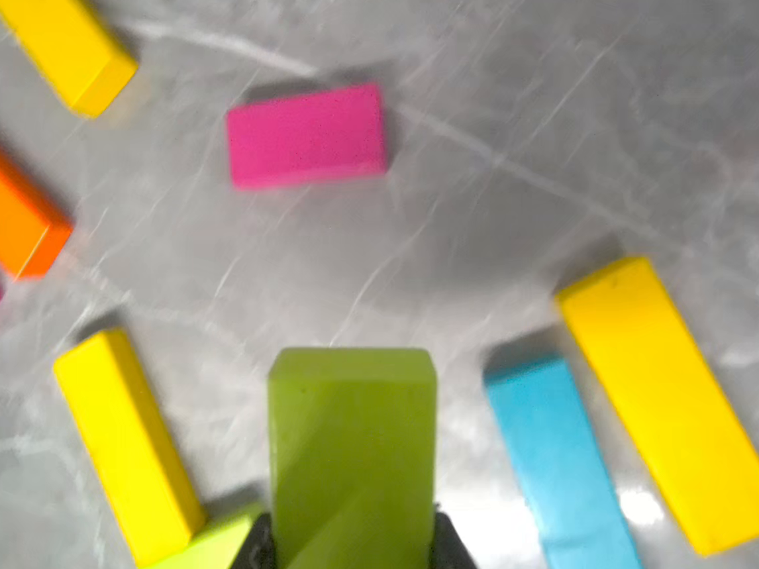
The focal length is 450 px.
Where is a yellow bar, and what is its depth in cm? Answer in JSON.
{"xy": [669, 407], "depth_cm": 14.6}
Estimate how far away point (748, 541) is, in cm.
15.4
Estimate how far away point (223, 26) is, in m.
0.19
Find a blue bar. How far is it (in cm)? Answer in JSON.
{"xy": [573, 503], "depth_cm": 15.2}
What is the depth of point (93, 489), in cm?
21.3
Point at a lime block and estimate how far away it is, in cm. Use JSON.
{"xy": [352, 419], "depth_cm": 7.7}
